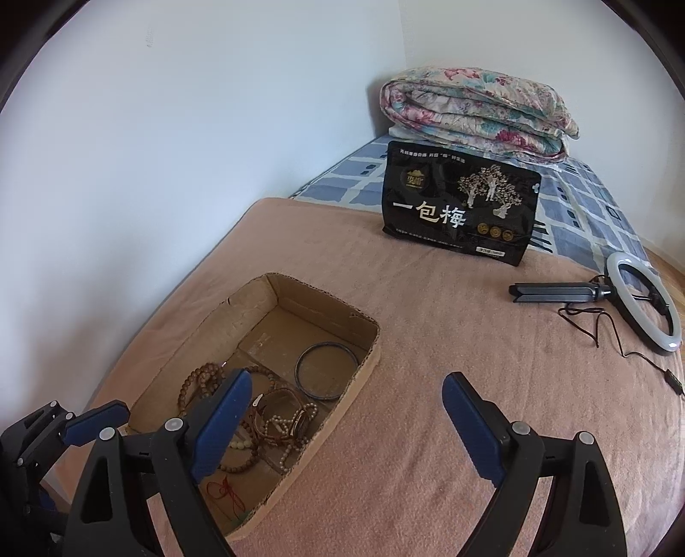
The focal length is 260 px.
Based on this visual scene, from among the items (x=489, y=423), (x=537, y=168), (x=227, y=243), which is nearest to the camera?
(x=489, y=423)

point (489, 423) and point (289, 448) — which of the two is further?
point (289, 448)

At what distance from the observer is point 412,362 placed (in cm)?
27.7

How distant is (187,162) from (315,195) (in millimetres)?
311

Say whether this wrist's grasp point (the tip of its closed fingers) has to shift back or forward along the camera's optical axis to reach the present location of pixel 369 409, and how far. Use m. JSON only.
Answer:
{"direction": "forward", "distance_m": 0.118}

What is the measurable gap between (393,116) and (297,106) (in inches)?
17.24

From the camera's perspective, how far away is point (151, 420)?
0.708 ft

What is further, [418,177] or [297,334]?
[418,177]

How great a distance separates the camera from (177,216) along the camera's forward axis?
383 mm

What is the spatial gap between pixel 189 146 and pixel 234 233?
0.199 m

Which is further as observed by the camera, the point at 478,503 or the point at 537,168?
the point at 537,168

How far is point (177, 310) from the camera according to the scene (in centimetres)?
36.8

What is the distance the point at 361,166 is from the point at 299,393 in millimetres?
663

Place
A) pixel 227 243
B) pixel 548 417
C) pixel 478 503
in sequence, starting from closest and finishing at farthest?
pixel 478 503, pixel 548 417, pixel 227 243

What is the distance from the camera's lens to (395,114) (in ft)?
2.540

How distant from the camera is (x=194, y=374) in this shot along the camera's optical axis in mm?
260

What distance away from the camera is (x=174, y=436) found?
0.061m

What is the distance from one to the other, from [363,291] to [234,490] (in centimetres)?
28.8

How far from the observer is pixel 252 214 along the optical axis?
1.660 feet

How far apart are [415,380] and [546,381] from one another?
0.164 metres

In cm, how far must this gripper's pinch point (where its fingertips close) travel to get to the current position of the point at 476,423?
7.0

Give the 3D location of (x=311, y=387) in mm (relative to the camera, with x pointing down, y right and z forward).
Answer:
(94, -35, 263)

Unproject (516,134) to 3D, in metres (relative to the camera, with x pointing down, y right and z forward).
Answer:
(-0.572, 0.603, 0.641)

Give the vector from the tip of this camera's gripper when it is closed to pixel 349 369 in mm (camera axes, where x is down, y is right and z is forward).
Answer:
(40, 4, 145)

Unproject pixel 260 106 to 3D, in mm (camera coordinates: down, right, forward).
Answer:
(-413, -183, 437)

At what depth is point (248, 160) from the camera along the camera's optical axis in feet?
1.563

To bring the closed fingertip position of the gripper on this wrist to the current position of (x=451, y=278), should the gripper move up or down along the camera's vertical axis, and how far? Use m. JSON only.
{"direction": "up", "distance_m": 0.063}
